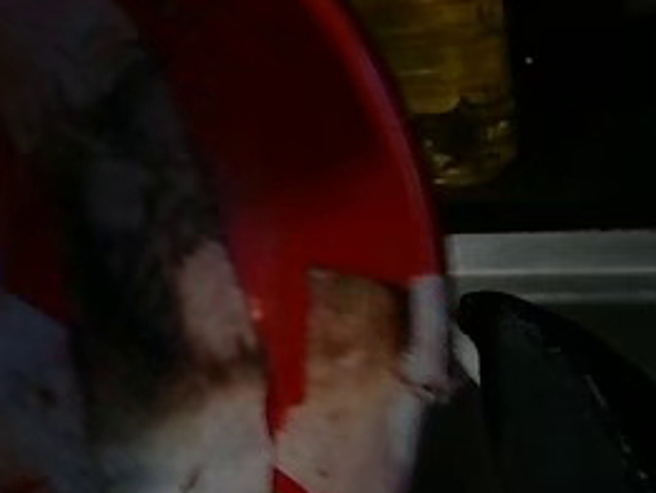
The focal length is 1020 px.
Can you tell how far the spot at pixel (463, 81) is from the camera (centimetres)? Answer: 47
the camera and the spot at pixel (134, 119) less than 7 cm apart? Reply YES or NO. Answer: NO
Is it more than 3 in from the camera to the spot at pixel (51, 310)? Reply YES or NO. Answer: YES
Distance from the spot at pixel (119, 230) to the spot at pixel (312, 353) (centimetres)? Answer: 4
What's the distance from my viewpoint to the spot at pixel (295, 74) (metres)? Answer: 0.14
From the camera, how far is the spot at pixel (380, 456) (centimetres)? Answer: 13
